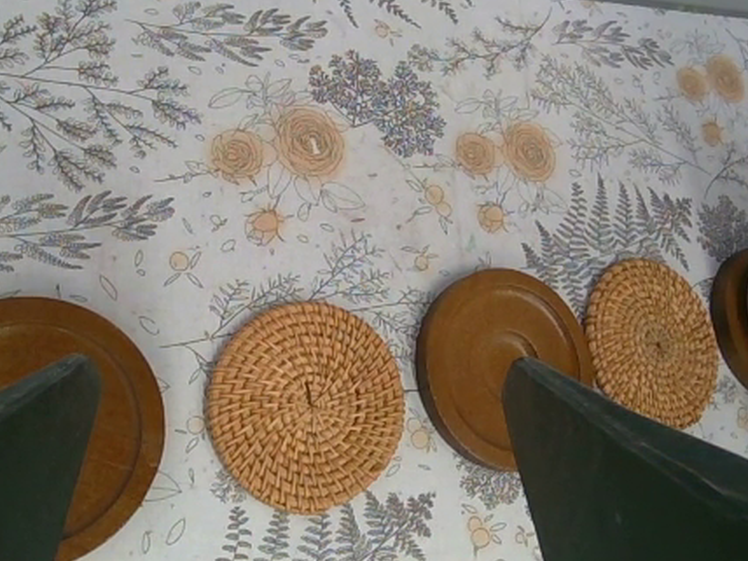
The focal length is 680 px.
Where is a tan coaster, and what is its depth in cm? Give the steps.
Location: (304, 395)
Edges: (234, 477), (376, 335)
Size in pixels = √((376 − 234)² + (477 − 335)²) = 201 px
Real size ≈ 9.7 cm
Depth = focal length × real size / size in pixels = 680 × 9.7 / 201 = 32.8 cm
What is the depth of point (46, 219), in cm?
30.1
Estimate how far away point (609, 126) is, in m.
0.45
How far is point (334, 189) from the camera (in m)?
0.36
